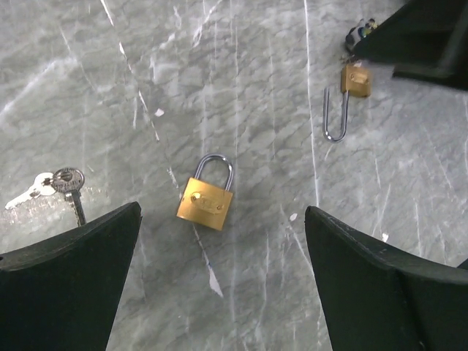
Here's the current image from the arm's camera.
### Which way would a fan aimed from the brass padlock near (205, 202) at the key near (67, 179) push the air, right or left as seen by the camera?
left

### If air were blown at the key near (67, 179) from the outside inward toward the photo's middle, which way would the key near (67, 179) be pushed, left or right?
right

